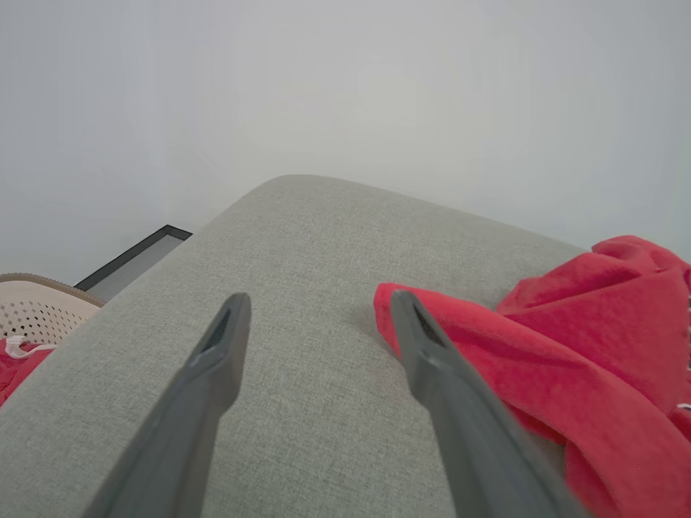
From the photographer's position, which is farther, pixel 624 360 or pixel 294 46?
pixel 294 46

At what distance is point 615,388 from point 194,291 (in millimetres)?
286

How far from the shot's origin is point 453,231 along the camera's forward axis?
1.354ft

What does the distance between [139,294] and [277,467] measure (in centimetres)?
17.8

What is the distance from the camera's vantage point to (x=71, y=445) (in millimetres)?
187

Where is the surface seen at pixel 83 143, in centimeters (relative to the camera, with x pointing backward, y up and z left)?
(-59.5, 21.0, 47.6)

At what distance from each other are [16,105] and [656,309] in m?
0.751

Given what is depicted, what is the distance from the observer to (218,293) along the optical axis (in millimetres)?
289

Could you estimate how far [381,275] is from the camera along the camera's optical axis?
1.091ft

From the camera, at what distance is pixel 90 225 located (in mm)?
675

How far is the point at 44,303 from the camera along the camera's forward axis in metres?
0.528

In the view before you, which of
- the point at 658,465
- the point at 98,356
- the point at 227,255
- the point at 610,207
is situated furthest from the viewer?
the point at 610,207

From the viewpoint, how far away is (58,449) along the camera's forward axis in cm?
18.5

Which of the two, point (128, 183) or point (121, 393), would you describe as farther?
point (128, 183)

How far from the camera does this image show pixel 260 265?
1.065ft

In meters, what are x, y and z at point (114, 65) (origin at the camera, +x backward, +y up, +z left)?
(-0.597, 0.356, 0.422)

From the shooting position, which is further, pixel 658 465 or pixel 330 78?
pixel 330 78

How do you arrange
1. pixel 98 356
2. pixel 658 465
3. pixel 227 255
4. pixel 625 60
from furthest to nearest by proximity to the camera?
pixel 625 60
pixel 227 255
pixel 98 356
pixel 658 465

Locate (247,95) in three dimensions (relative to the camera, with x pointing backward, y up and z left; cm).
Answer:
(-64.8, 31.2, 18.6)

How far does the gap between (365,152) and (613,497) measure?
573 millimetres

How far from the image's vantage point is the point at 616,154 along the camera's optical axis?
1.832ft

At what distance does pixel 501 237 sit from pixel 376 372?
252 millimetres

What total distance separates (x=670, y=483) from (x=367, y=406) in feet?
0.511
